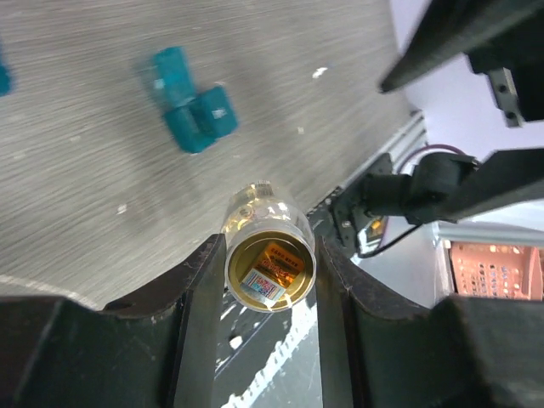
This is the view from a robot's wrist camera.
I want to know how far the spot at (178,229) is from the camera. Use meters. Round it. Maybe 0.28 m.
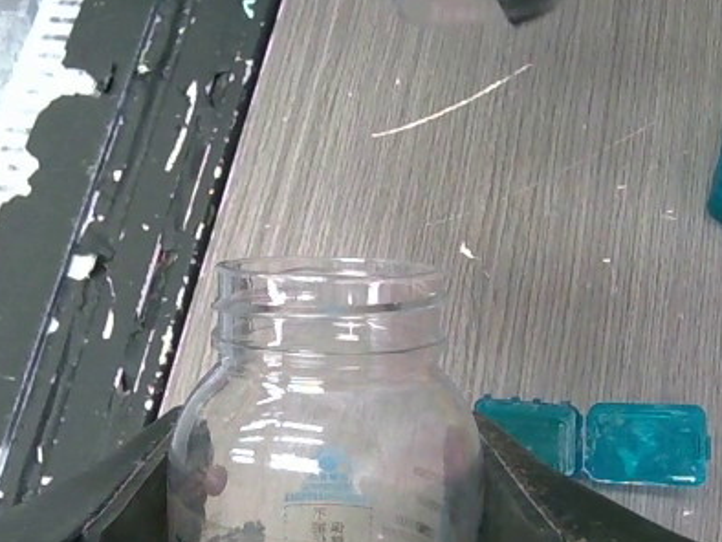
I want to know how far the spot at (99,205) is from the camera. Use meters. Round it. Maybe 0.34 m.
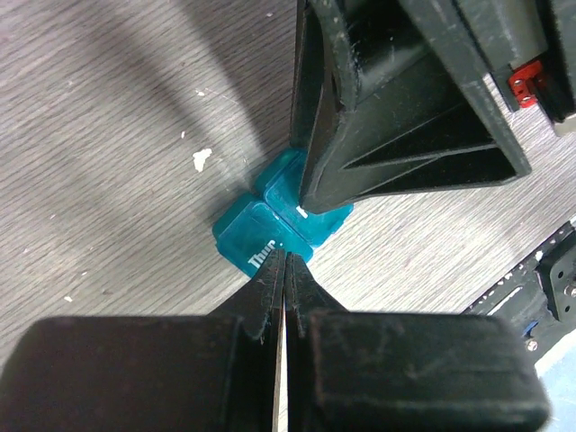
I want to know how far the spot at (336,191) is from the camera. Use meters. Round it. Maybe 0.13 m.
